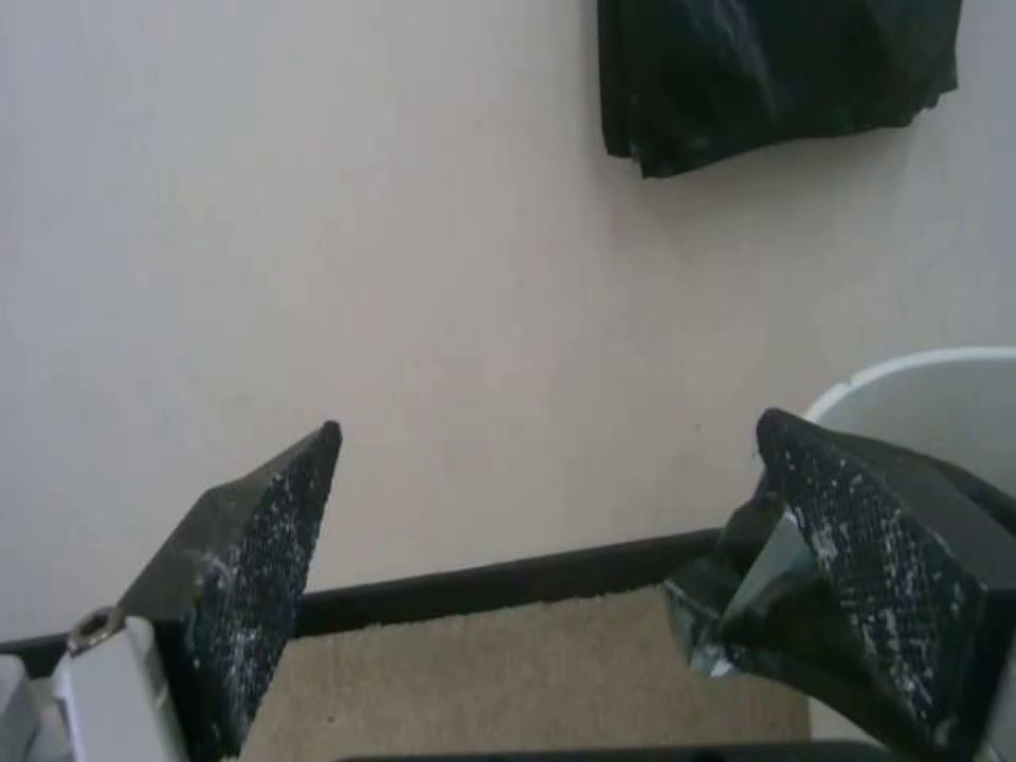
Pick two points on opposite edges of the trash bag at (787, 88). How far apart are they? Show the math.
Actual size ≈ 30.3 cm
Edge pixels: (600, 88), (955, 88)
Apparent size = 955 - 600 = 355 px
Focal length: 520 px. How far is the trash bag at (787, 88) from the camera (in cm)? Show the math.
Distance from the camera = focal length · actual size / apparent size = 520 · 30.3 / 355 = 44.4 cm
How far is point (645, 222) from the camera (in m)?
0.520
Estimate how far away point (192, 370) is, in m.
0.562
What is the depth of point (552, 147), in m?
0.489
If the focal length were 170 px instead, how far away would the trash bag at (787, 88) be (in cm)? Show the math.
Distance from the camera = focal length · actual size / apparent size = 170 · 30.3 / 355 = 14.5 cm
